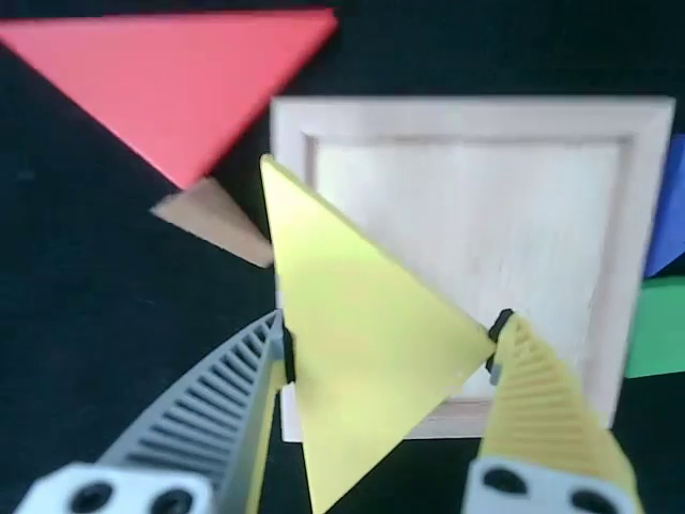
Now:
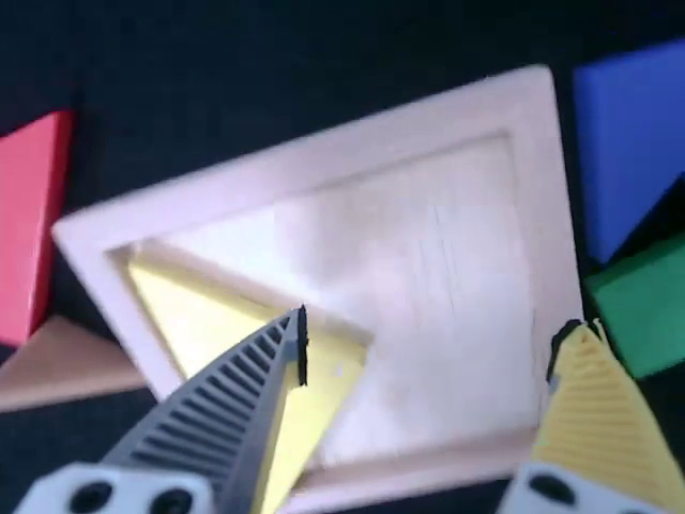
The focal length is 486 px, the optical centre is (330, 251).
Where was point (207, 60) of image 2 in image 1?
[458, 20]
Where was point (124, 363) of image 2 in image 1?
[257, 239]
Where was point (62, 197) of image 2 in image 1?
[284, 79]
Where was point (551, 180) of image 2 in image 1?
[645, 198]
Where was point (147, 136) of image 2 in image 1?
[384, 57]
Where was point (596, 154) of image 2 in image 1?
[676, 191]
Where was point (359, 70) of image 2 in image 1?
[555, 71]
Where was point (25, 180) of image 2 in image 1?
[273, 51]
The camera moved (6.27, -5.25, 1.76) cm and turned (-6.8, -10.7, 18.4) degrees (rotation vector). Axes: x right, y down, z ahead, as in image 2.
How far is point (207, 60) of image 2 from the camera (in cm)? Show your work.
Match in image 1: (458, 20)
Lens distortion: small
Corrected for the turn = (458, 20) rotated by (6.8, 10.7, -18.4) degrees = (470, -120)
Shift in x = 470 − 207 = 263 px
Pixels from centre = 470 − 330 = 140 px
Depth = (focal length × move right − pixels from centre × move ahead) ÷ shift = (486 × 6.27 − 140 × 1.76) ÷ 263 = (3047.22 − 246.4) ÷ 263 = 2800.82 ÷ 263 = 10.6 cm
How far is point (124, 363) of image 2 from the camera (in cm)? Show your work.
Match in image 1: (257, 239)
Lens distortion: small
Corrected for the turn = (257, 239) rotated by (6.8, 10.7, -18.4) degrees = (337, 191)
Shift in x = 337 − 124 = 213 px
Pixels from centre = 337 − 330 = 7 px
Depth = (focal length × move right − pixels from centre × move ahead) ÷ shift = (486 × 6.27 − 7 × 1.76) ÷ 213 = (3047.22 − 12.32) ÷ 213 = 3034.9 ÷ 213 = 14.2 cm
